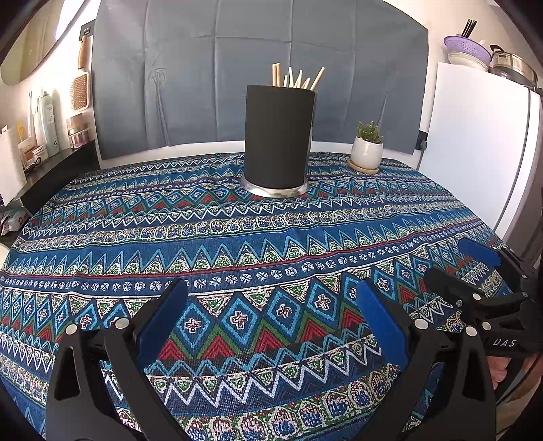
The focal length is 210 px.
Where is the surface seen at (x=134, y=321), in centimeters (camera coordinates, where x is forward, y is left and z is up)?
(6.5, 5.6, -4.1)

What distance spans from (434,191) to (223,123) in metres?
0.604

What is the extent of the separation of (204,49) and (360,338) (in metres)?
0.643

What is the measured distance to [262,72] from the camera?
1.506ft

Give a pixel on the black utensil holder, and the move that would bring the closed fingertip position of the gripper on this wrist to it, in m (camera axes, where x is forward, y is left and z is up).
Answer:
[279, 135], offset (0.139, -0.012, 0.152)

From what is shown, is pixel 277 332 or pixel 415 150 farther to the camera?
pixel 415 150

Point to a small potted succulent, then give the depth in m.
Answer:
[367, 149], 0.427 m

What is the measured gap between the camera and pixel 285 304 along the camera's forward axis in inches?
6.58

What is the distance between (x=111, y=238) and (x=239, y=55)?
1.702 feet

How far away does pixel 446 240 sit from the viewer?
253 millimetres

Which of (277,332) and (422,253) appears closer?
(277,332)

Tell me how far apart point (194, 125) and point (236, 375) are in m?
0.573

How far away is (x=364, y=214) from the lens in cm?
29.5

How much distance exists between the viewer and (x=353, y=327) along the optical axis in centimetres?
14.8

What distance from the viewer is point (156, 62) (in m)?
0.369

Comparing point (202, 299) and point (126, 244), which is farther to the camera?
point (126, 244)

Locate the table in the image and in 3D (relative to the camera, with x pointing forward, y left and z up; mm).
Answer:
[101,244], at (197, 211, -29)

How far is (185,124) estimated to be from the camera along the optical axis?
49.9 cm

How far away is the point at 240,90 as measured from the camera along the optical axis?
0.479 meters

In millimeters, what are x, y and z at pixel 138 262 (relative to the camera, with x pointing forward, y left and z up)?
(186, 140, -43)
